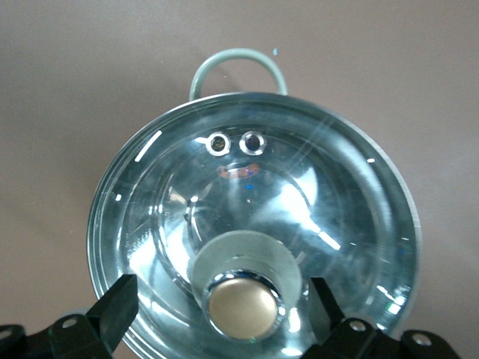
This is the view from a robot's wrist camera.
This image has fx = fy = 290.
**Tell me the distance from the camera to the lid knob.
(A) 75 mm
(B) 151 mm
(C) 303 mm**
B

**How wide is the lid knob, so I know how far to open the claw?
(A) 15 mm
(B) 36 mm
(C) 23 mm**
B

